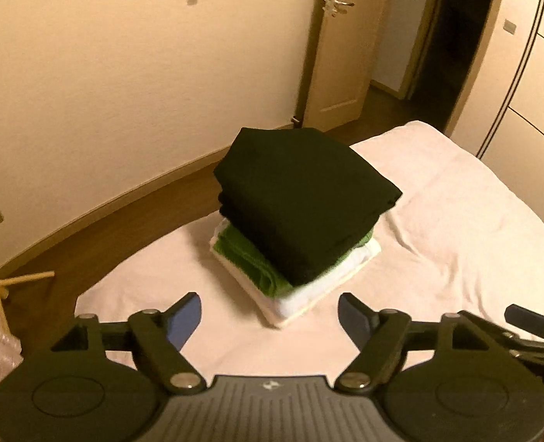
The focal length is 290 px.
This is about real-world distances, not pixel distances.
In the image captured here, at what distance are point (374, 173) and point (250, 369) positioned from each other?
1.245ft

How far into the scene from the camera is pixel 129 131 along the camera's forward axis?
1.131 m

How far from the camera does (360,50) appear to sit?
1721 mm

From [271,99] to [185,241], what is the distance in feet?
4.494

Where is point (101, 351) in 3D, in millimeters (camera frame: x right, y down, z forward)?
(-48, 36, 65)

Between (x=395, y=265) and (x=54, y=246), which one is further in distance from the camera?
(x=54, y=246)

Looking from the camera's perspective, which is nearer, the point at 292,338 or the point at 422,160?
the point at 292,338

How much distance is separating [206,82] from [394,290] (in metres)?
1.220

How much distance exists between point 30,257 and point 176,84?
107.9 cm

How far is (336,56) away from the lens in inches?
62.80

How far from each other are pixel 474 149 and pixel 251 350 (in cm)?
209.7

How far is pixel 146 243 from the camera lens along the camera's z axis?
123.5cm

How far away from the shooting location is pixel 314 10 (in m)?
1.366

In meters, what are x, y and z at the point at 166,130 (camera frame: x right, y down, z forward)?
(-0.510, -0.437, 1.281)

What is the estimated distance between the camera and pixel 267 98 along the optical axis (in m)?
1.639

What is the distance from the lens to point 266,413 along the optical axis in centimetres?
4.9

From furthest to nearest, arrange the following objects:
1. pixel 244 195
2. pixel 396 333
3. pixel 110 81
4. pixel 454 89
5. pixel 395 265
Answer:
pixel 454 89 > pixel 110 81 > pixel 395 265 > pixel 244 195 > pixel 396 333

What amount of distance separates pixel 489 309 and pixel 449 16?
309.3 centimetres

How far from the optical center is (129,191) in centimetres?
132.8

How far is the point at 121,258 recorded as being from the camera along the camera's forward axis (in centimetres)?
115.3

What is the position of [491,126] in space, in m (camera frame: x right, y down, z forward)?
(1.529, -0.670, 1.494)

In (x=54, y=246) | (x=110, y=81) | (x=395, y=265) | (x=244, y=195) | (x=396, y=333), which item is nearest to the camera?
(x=396, y=333)

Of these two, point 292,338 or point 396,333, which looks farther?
point 292,338
